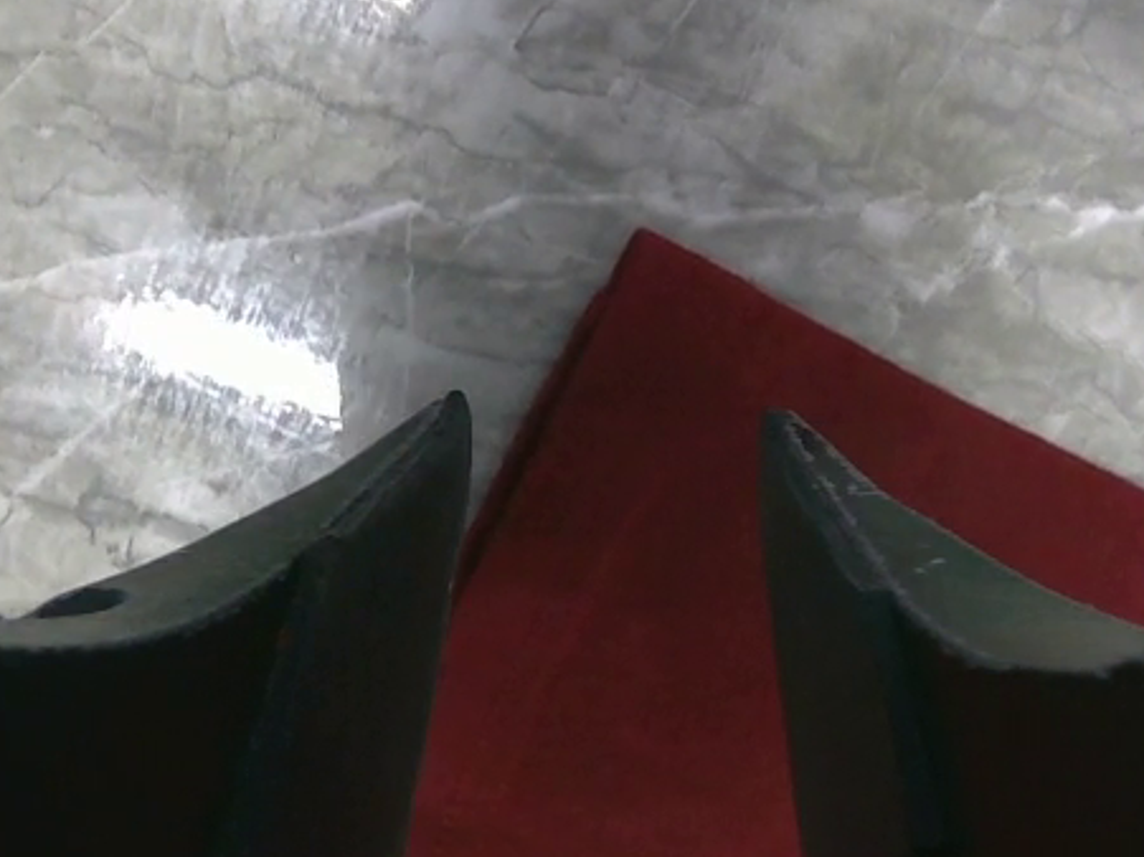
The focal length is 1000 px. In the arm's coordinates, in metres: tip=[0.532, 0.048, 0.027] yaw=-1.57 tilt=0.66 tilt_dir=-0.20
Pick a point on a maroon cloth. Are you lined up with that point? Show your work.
Maroon cloth: at (607, 772)
Spot straight below the gripper: (604, 406)
Gap right in the picture: about 0.001 m
Gap up in the picture: about -0.071 m
Picture right, in the arm's axes = (cos(yaw), sin(yaw)) = (cos(-1.57), sin(-1.57)) = (0.001, -1.000)
Picture up, in the arm's axes = (-sin(yaw), cos(yaw)) = (1.000, 0.001)
Move = gap right * picture right + gap up * picture up = 0.001 * (0.001, -1.000) + (-0.071) * (1.000, 0.001) = (-0.071, -0.001) m
Goal = tip + move = (0.532, 0.048) + (-0.071, -0.001) = (0.461, 0.047) m
Length of the move = sqrt((-0.071)^2 + (-0.001)^2) = 0.071 m
Lined up (within 0.02 m)? 0.071 >= 0.02, so no
